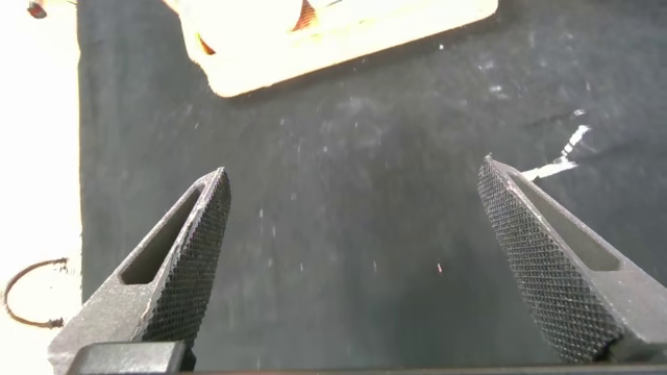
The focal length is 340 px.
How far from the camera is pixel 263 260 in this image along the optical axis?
0.36m

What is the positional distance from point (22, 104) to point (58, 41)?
115 mm

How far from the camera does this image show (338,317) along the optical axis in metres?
0.33

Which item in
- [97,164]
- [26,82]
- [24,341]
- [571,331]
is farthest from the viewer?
[26,82]

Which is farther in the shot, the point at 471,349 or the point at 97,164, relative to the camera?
the point at 97,164

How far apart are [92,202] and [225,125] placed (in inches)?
7.24

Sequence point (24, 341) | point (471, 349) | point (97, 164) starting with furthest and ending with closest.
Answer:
point (97, 164) > point (24, 341) > point (471, 349)

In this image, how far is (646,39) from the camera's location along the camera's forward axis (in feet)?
1.36

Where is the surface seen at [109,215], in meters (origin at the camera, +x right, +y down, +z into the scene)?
(-0.256, 0.034, 0.395)

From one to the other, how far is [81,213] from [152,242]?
1.314 ft

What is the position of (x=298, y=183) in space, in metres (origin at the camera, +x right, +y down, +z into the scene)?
(-0.033, -0.003, 0.388)

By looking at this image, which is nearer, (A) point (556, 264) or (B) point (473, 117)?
(A) point (556, 264)

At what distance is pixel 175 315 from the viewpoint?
79 mm

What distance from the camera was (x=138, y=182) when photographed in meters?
0.41

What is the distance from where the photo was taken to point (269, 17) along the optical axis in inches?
15.78

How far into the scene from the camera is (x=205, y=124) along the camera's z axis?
1.403 ft

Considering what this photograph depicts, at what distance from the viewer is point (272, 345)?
32.9 cm

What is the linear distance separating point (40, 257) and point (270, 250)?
27.2cm

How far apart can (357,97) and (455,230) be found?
0.20 meters

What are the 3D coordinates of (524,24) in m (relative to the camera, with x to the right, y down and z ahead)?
(0.260, -0.213, 0.439)

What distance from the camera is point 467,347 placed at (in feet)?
1.03

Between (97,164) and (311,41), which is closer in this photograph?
(311,41)

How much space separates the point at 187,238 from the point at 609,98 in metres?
0.49
